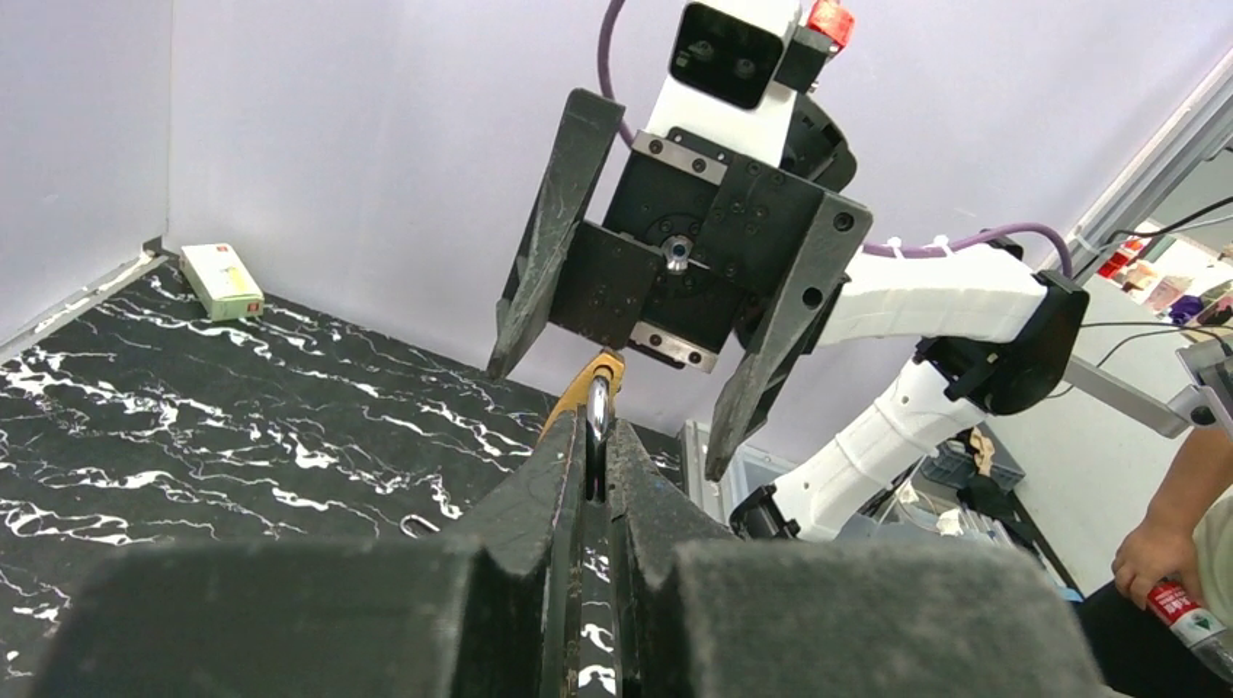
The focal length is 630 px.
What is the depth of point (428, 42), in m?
0.669
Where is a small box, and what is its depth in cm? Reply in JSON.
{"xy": [211, 265], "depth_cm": 74.9}
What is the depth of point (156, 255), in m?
0.797
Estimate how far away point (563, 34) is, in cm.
65.5
